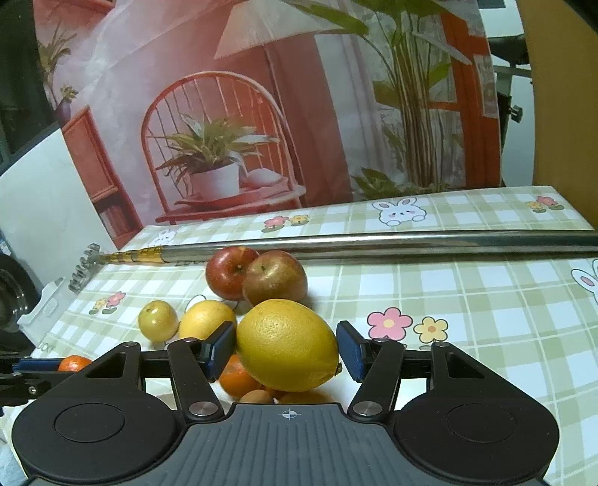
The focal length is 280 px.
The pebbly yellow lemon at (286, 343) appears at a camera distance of 12.5 cm.
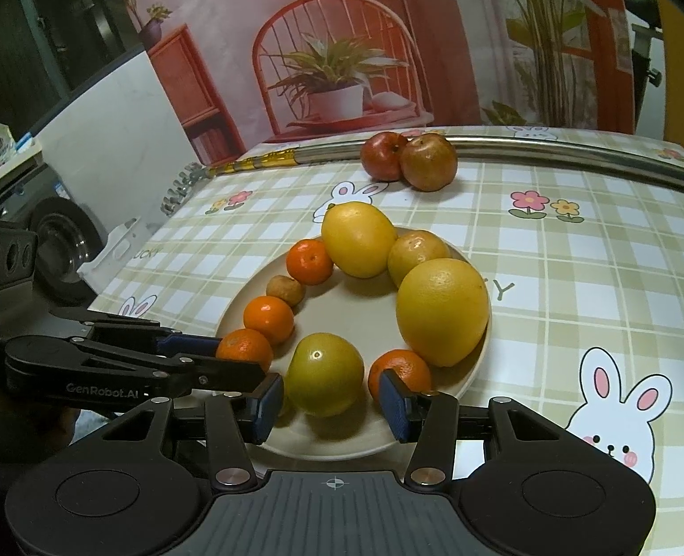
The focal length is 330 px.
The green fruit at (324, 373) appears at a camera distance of 14.1 cm.
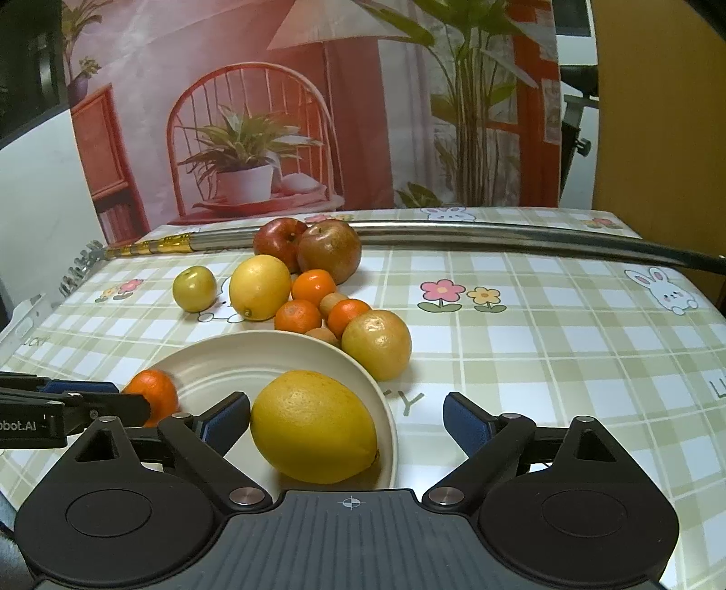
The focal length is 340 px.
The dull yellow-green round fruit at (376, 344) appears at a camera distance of 21.0 cm.
